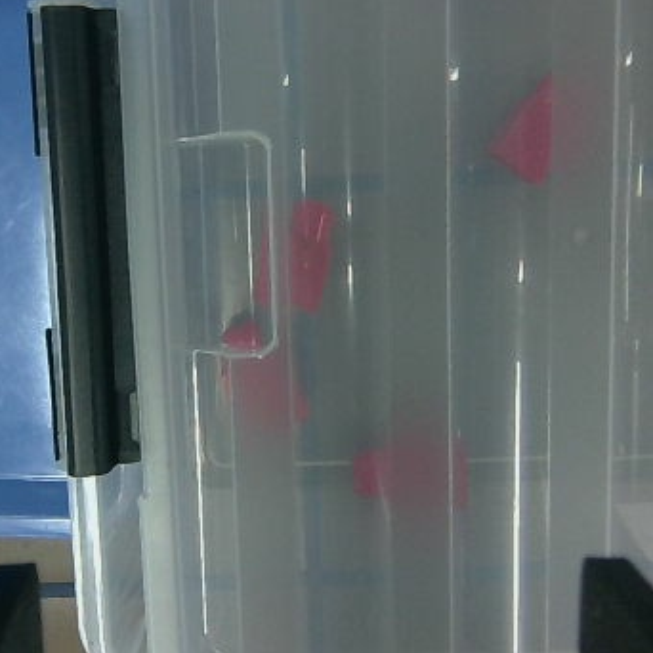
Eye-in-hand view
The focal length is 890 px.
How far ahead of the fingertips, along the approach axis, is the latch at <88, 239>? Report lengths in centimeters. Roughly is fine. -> 17
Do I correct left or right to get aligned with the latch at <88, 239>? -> left
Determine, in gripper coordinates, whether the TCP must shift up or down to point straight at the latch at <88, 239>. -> up
